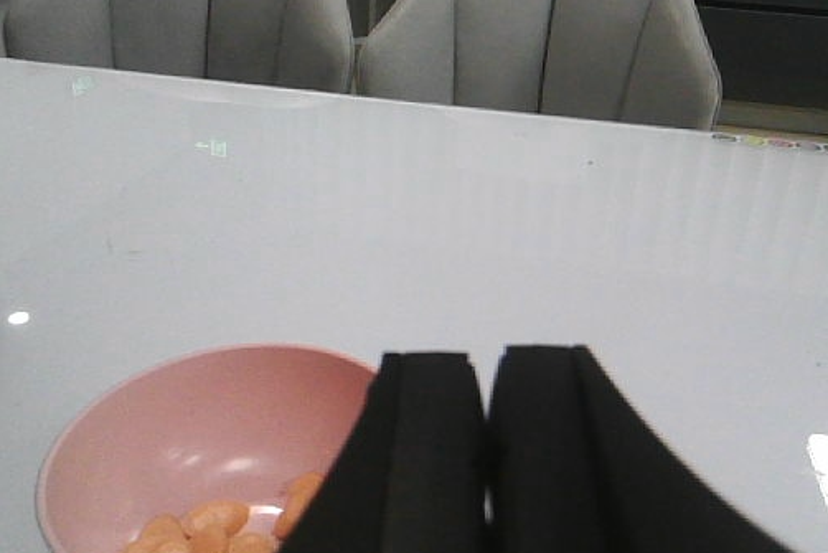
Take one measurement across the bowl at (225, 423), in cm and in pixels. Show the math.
Real size ≈ 13.7 cm
Edge pixels: (52, 552), (336, 353)
Size in the image = √((336 − 52)² + (552 − 353)²) = 347 px
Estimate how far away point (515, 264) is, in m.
0.57
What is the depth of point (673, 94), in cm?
104.7
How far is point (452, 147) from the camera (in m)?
0.77
